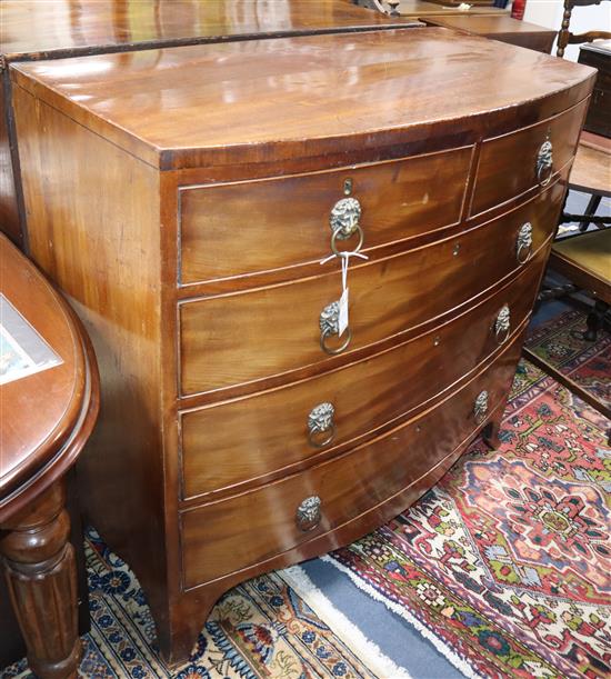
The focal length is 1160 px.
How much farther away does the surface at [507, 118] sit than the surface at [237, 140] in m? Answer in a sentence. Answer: The depth of the surface at [507, 118] minus the depth of the surface at [237, 140] comes out to 0.23 meters.
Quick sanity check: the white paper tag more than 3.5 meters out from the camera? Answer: No
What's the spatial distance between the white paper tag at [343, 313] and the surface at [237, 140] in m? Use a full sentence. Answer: In the real scene, the white paper tag at [343, 313] and the surface at [237, 140] are separated by 0.29 meters, point to point.
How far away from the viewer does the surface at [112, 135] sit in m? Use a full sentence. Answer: The picture puts the surface at [112, 135] at a depth of 1.27 meters.
